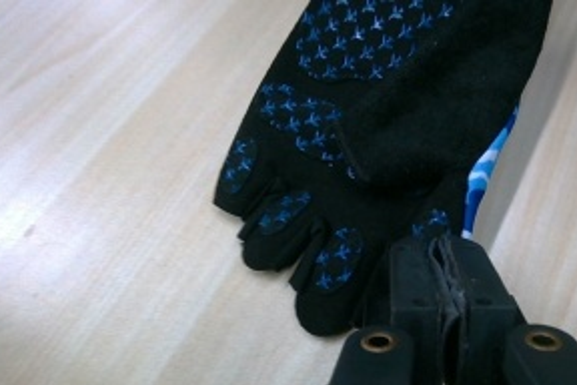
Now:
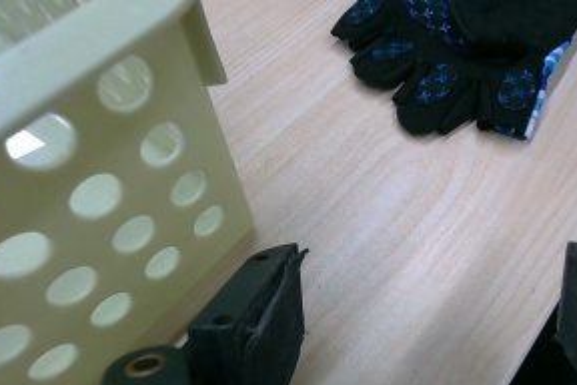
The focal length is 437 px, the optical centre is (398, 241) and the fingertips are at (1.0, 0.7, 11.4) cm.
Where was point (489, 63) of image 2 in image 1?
[408, 197]
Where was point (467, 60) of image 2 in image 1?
[378, 200]
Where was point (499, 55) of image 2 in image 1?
[414, 185]
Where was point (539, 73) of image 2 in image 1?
[461, 204]
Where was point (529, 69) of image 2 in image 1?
[442, 207]
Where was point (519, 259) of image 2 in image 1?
out of view
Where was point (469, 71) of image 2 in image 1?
[379, 229]
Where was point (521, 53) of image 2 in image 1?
[437, 177]
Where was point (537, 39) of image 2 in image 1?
[455, 147]
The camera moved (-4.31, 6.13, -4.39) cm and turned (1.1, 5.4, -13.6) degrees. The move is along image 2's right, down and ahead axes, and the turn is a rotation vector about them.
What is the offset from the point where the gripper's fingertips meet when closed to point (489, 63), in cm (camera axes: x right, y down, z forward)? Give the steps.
Same point in image 1: (408, 197)
Lens distortion: small
With the camera's turn undone = (408, 197) rotated by (-1.1, -5.4, 13.6) degrees = (376, 204)
Disparity in y = 204 − 63 = 141 px
Pixels from centre = 204 − 241 = -37 px
Depth = (focal length × move down − pixels from centre × move ahead) ÷ disparity = (437 × 6.13 − (-37) × (-4.39)) ÷ 141 = (2678.81 − 162.43) ÷ 141 = 2516.38 ÷ 141 = 17.8 cm
Right of the camera = (x − centre x) × depth ÷ focal length = (489 − 398) × 17.8 ÷ 437 = 3.7 cm
Down from the camera = (y − centre y) × depth ÷ focal length = (63 − 241) × 17.8 ÷ 437 = -7.3 cm
Offset = (right, down, depth) − fingertips = (3.7, -7.3, 17.8) − (1.0, 0.7, 11.4) = (2.7, -8.0, 6.4) cm
Between the fingers? no
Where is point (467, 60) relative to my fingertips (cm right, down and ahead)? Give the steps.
Same point in image 1: (378, 200)
Lens distortion: small
With the camera's turn undone = (378, 200) rotated by (-1.1, -5.4, 13.6) degrees = (346, 200)
Disparity in y = 200 − 60 = 140 px
Pixels from centre = 200 − 241 = -41 px
Depth = (focal length × move down − pixels from centre × move ahead) ÷ disparity = (437 × 6.13 − (-41) × (-4.39)) ÷ 140 = (2678.81 − 179.99) ÷ 140 = 2498.82 ÷ 140 = 17.8 cm
Right of the camera = (x − centre x) × depth ÷ focal length = (467 − 398) × 17.8 ÷ 437 = 2.8 cm
Down from the camera = (y − centre y) × depth ÷ focal length = (60 − 241) × 17.8 ÷ 437 = -7.4 cm
Offset = (right, down, depth) − fingertips = (2.8, -7.4, 17.8) − (1.0, 0.7, 11.4) = (1.8, -8.1, 6.4) cm
Between the fingers? no
